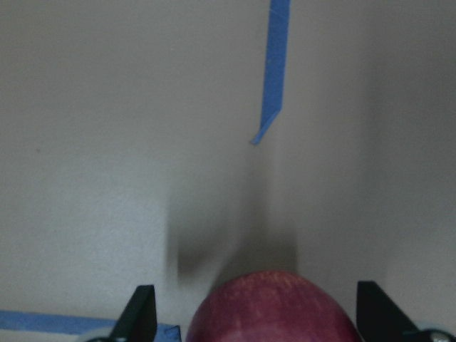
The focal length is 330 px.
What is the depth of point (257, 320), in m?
0.125
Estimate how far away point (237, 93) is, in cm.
16.3
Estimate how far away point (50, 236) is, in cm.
16.8
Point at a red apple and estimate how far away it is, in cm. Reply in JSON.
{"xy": [266, 306], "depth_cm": 13.0}
